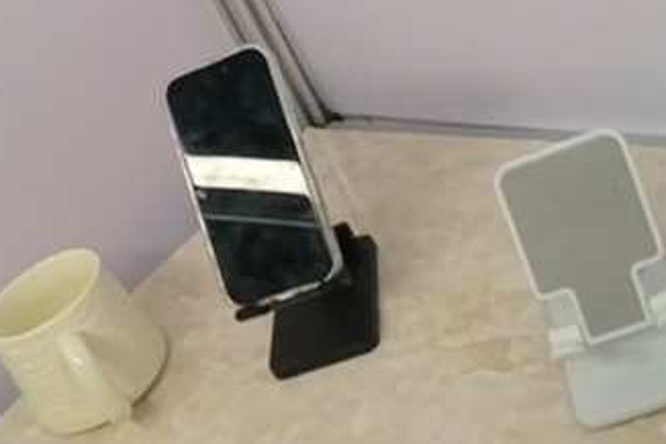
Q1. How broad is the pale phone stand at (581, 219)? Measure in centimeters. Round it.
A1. About 6 centimeters

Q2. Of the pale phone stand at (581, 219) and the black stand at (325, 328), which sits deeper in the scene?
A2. The black stand

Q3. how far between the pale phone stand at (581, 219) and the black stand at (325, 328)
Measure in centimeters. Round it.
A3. About 21 centimeters

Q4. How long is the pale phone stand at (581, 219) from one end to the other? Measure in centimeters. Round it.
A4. About 13 centimeters

